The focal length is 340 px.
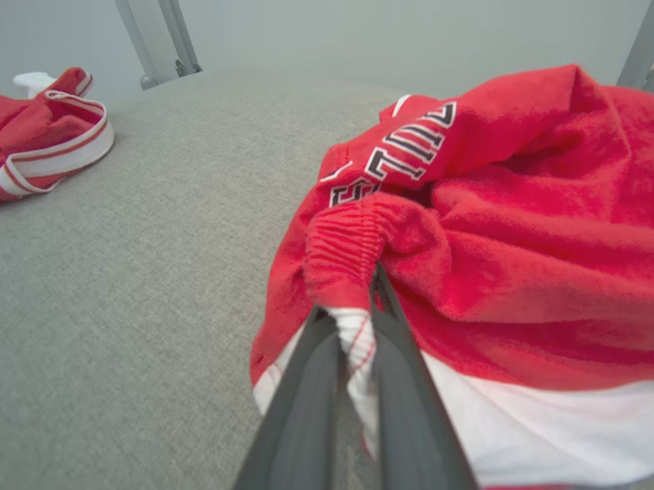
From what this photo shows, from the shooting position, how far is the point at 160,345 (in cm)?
16.3

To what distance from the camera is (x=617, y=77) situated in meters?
0.459

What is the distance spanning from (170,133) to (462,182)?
0.945ft

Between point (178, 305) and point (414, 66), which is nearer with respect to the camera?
point (178, 305)

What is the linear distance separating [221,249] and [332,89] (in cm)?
25.4

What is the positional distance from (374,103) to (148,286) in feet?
0.851

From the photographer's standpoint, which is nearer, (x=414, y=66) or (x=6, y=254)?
(x=6, y=254)

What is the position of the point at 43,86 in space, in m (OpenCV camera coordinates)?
(-0.298, -0.167, 0.356)

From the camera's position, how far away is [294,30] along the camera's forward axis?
72.3 centimetres

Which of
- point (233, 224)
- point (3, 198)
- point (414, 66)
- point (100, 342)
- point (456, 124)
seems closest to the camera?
point (456, 124)

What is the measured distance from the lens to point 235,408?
13.7cm

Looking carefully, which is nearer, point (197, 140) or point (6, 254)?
point (6, 254)

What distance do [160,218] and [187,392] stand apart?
0.412 ft

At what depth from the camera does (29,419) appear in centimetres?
15.2

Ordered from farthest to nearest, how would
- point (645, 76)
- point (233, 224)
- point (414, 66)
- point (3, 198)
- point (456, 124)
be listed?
point (414, 66) → point (645, 76) → point (3, 198) → point (233, 224) → point (456, 124)

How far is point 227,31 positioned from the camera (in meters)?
0.830

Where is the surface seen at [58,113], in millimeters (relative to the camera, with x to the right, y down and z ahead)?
(-235, -116, 299)

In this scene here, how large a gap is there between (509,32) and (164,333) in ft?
2.043

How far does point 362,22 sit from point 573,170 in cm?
63.4

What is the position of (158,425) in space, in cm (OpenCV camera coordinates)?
(-6.8, 7.3, 13.9)

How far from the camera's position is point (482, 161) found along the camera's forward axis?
0.417 ft

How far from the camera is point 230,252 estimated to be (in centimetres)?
19.6

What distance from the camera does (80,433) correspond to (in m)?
0.143
